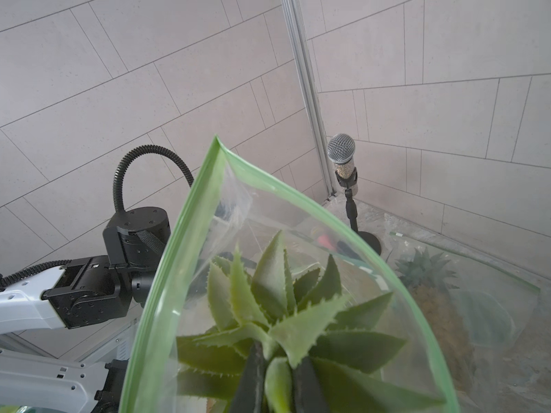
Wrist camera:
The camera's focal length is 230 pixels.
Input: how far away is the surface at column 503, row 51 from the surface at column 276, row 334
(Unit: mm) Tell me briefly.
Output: Around 495 mm.
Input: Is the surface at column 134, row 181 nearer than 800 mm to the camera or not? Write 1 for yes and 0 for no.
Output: 1
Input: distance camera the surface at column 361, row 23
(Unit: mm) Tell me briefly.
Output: Roughly 507 mm.
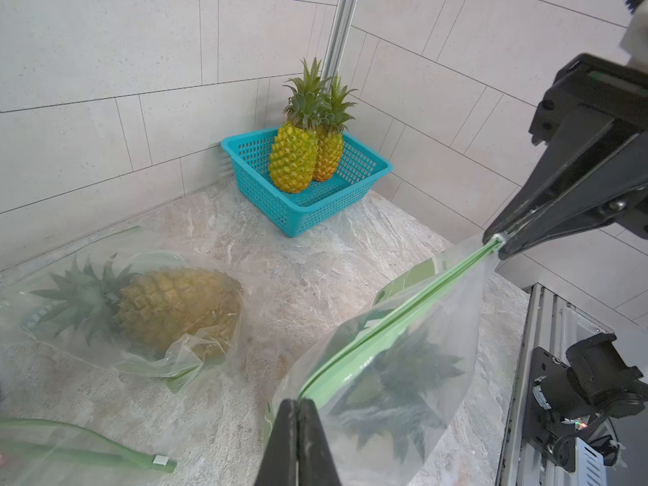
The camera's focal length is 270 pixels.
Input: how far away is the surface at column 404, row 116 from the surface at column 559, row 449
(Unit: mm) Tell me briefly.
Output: Around 675 mm.
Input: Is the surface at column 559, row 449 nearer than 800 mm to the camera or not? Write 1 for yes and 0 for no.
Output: 1
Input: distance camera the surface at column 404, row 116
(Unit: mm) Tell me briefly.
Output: Roughly 725 mm.
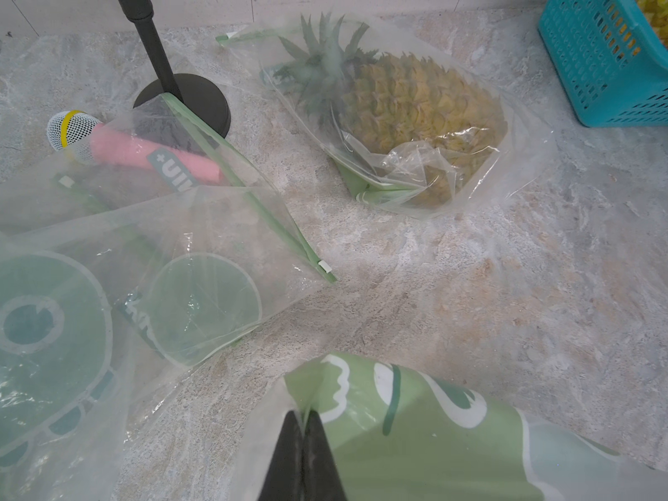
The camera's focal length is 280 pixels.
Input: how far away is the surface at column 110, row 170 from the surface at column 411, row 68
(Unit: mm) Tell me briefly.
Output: Around 318 mm.
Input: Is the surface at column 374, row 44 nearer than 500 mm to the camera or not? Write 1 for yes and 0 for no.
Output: 1
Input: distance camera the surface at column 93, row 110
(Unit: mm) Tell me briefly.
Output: Roughly 318 mm.
